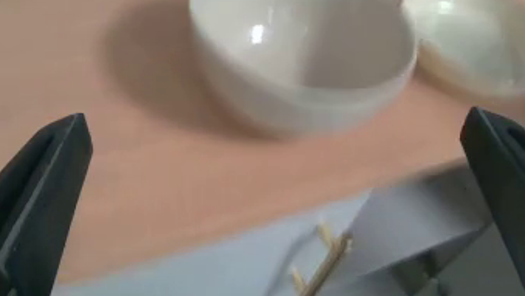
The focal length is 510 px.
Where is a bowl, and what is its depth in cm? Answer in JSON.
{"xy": [302, 33], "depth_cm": 35.7}
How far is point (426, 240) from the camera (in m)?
0.73
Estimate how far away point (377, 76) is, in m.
0.32
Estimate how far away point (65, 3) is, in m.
0.35
